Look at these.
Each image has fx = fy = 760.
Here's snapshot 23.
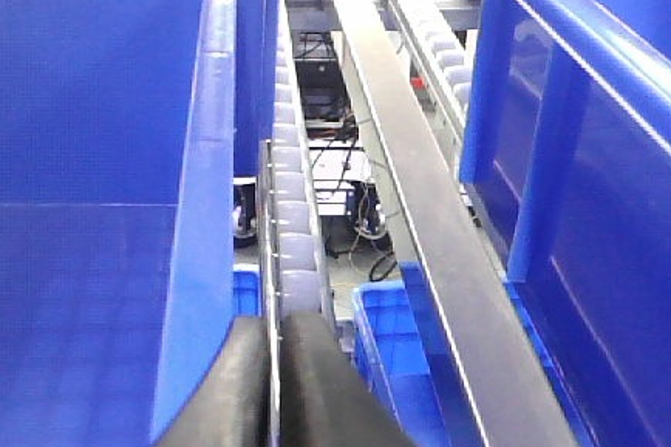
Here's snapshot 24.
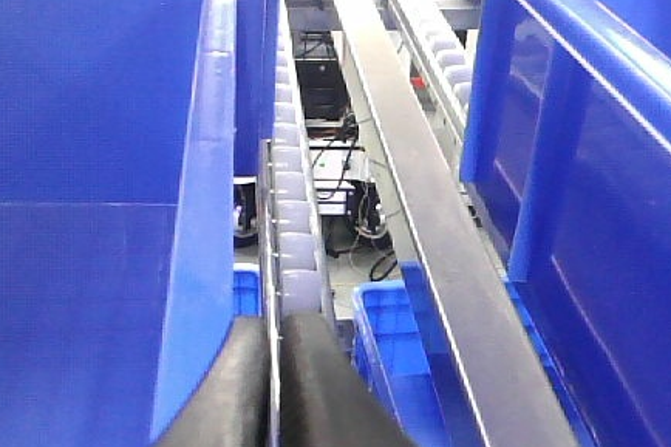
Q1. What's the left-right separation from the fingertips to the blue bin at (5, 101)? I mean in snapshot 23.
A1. left 15.3cm

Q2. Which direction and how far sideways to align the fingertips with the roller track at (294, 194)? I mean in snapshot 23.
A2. right 1.7cm

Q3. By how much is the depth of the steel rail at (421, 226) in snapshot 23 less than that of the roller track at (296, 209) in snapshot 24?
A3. 8.3cm

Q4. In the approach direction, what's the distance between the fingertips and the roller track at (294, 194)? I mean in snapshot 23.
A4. 37.9cm

